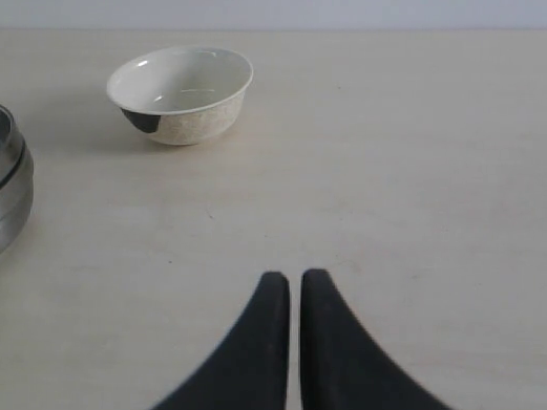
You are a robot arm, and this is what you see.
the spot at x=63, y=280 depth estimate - 356 mm
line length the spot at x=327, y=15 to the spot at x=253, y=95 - 180 mm
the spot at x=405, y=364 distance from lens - 289 mm
